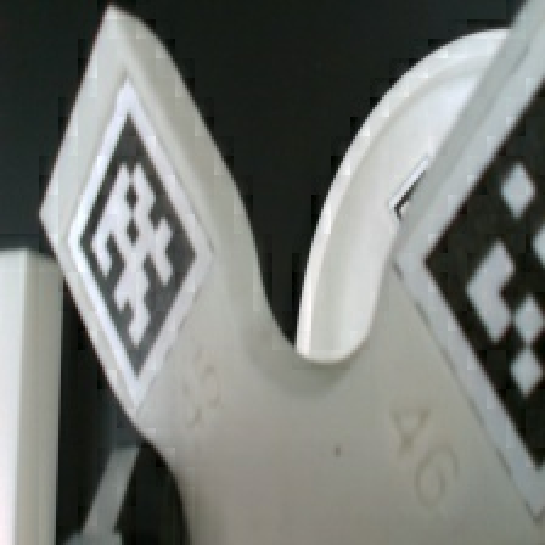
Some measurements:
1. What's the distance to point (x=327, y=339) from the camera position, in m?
0.203 m
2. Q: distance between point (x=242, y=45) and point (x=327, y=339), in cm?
11.4 cm
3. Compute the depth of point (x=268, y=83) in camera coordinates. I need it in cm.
23.0 cm
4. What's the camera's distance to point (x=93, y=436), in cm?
23.1 cm
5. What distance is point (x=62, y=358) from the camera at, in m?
0.239 m
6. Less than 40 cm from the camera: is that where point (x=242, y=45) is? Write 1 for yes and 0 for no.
1
